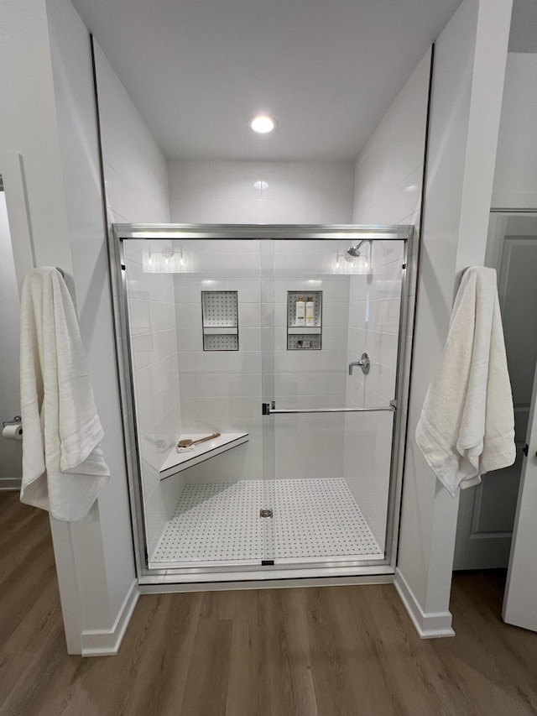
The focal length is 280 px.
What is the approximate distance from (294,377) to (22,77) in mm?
1838

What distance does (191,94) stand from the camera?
4.91 ft

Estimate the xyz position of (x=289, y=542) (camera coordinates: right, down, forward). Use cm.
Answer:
(13, 118, 179)

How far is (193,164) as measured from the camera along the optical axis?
7.14 ft

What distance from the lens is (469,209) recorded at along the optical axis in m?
1.07

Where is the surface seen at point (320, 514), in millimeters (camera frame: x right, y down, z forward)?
(382, 1143, 2041)

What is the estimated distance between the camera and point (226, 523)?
6.48 feet

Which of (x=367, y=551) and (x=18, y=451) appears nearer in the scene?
(x=367, y=551)

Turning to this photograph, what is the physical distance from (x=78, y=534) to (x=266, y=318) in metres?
1.43

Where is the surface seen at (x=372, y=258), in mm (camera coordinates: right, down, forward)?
(649, -625, 1755)

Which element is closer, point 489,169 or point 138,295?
point 489,169

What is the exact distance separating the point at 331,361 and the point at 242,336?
713 mm

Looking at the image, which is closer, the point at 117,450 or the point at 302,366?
the point at 117,450

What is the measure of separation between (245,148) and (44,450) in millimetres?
2167

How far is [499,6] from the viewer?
0.97 metres

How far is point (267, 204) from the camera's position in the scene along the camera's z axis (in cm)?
224

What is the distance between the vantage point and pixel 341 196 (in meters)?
2.26

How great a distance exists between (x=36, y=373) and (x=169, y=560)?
52.2 inches

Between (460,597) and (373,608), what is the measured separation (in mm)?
479

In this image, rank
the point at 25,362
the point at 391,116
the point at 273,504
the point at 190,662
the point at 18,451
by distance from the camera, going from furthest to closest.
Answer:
the point at 18,451
the point at 273,504
the point at 391,116
the point at 190,662
the point at 25,362

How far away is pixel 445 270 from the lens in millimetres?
1163

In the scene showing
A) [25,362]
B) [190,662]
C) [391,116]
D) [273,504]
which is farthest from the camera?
[273,504]

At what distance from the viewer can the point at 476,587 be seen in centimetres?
154
